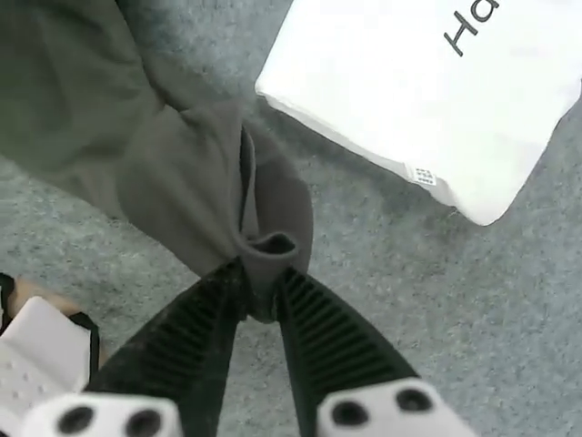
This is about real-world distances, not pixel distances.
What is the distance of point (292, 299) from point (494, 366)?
0.937ft

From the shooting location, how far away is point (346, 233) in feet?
0.887

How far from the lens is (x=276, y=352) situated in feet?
0.944

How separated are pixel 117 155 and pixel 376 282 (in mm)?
183

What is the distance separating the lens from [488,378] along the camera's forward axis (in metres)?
0.331

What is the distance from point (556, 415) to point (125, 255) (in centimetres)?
38.4

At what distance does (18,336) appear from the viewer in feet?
0.625

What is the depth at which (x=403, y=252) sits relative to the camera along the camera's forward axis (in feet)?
0.931

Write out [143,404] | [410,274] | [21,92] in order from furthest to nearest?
[410,274] > [21,92] > [143,404]

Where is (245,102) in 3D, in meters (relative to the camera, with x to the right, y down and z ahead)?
(-0.022, -0.062, 0.232)

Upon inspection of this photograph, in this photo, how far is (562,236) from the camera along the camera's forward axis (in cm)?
30.6

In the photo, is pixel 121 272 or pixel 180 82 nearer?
pixel 180 82

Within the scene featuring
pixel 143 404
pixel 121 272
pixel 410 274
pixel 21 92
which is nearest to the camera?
pixel 143 404

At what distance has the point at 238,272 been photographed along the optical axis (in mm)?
127

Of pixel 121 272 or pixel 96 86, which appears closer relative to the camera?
pixel 96 86

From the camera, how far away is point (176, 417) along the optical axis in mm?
72

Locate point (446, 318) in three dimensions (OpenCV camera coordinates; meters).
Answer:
(0.119, 0.077, 0.307)

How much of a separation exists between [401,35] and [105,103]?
0.155m

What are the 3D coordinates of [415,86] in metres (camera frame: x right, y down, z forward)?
(0.070, -0.069, 0.224)

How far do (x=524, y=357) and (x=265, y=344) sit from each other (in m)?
0.212

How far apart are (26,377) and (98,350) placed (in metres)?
0.078

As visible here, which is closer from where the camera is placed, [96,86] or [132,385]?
[132,385]

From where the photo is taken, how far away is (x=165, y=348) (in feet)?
0.305
